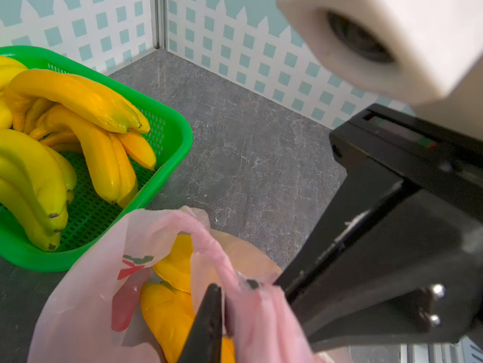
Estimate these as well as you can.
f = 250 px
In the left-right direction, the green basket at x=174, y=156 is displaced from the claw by 0.079 meters left.
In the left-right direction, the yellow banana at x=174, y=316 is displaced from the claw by 0.059 meters left.
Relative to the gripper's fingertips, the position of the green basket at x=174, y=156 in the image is higher.
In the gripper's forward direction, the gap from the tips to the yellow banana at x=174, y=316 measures 0.099 meters.
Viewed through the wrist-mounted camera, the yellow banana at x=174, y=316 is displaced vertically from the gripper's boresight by 0.148 meters down.
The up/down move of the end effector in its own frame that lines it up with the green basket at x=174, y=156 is 0.047 meters down.
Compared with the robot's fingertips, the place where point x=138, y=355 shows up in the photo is lower.
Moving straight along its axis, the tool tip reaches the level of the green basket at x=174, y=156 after 0.248 meters.
